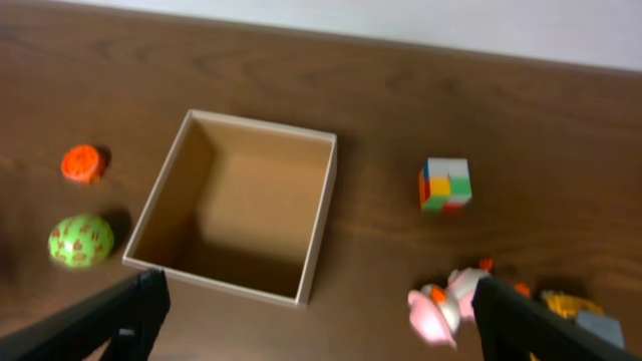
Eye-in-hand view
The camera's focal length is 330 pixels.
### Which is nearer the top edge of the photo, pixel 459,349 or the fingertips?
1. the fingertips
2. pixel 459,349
1

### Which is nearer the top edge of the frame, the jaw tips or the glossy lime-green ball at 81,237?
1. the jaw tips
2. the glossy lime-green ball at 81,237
2

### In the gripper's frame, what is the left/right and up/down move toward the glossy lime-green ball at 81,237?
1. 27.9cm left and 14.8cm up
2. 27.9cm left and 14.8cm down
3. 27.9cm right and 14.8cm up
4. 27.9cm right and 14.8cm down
2

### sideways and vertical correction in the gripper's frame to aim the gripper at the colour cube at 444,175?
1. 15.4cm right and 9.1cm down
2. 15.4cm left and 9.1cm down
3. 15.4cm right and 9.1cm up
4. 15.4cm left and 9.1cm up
1

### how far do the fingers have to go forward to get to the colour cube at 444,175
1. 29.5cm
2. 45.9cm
1

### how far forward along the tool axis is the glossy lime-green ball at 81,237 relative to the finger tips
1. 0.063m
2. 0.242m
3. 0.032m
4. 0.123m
2

